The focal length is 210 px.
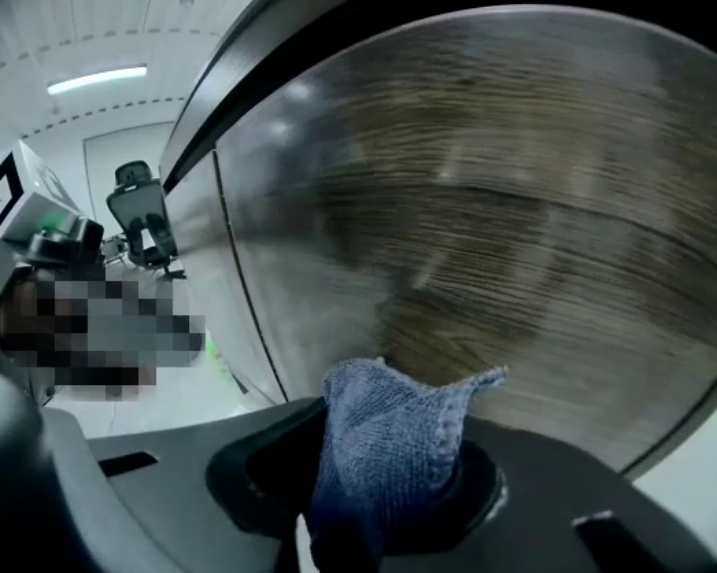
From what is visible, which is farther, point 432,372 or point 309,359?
point 309,359

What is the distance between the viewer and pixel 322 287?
0.139 m

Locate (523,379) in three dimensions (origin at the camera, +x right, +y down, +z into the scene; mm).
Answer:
(78, 43, 78)

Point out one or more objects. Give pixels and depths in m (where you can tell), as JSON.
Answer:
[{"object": "dark blue cloth", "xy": [394, 440]}, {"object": "dark wood cabinet door", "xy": [529, 220], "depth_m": 0.059}]

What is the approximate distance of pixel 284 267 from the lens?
158 millimetres

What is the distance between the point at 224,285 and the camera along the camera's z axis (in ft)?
0.896

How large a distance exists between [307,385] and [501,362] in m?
0.213

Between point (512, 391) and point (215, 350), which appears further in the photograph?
point (215, 350)

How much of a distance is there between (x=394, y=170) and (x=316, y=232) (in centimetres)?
6.0

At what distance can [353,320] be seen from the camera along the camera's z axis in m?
0.134

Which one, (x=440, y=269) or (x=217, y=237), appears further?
(x=217, y=237)

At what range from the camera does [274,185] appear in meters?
0.129

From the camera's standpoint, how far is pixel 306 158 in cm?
10.5

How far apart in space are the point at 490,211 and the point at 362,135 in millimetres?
63

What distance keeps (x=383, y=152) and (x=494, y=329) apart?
3.54 inches

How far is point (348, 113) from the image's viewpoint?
0.265ft

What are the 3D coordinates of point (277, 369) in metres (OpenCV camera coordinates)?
(-0.117, 0.120, 0.276)

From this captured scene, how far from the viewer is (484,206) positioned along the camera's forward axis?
0.219 feet
